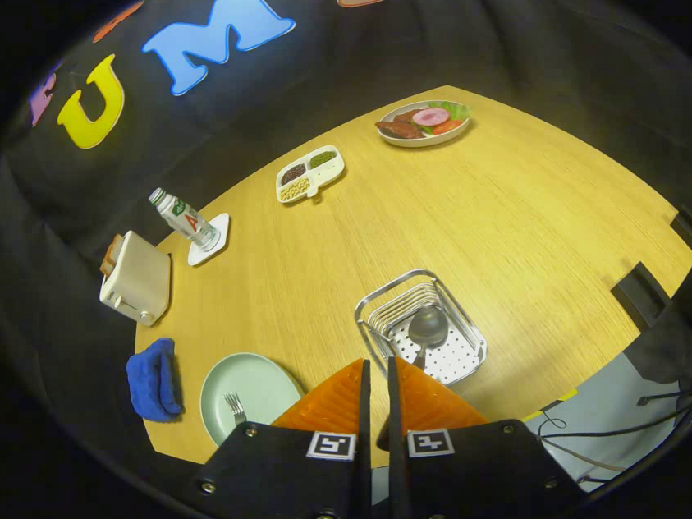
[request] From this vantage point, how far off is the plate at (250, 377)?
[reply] Roughly 33.7 cm.
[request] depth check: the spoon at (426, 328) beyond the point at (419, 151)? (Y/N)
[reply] N
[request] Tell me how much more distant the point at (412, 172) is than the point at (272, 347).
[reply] It's 9.4 cm deeper.
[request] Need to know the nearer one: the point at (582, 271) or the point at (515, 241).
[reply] The point at (582, 271) is nearer the lens.
